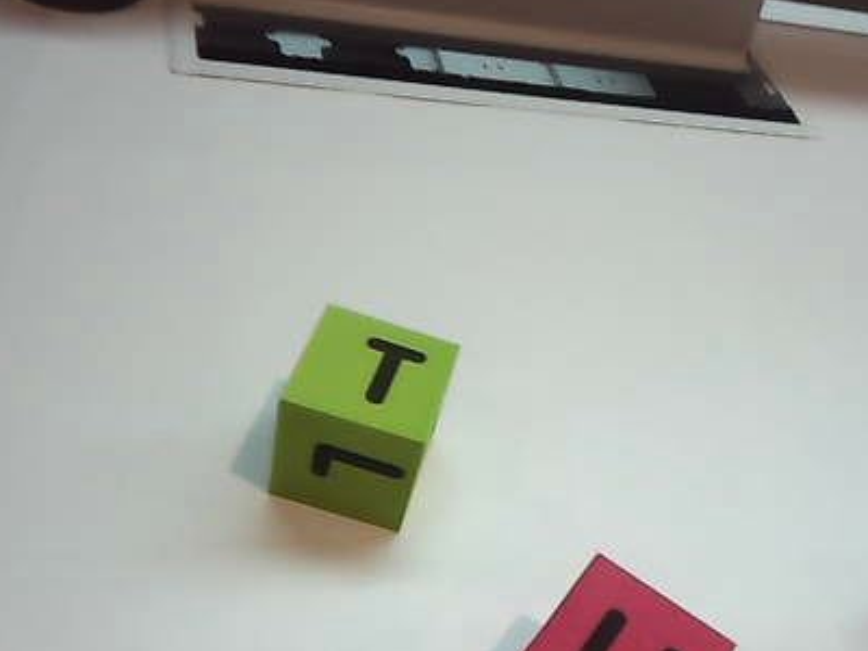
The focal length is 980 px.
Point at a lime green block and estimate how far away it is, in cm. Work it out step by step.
Position in the image: (369, 380)
Edge pixels: (328, 508), (386, 322)
Size in the image = sqrt((386 - 328)**2 + (508 - 322)**2) = 195 px
Physical size ~ 6.9 cm
Distance = focal length * physical size / size in the image = 980 * 6.9 / 195 = 34.7 cm
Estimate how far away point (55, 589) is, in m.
0.309
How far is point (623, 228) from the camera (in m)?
0.518
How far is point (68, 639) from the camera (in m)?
0.300
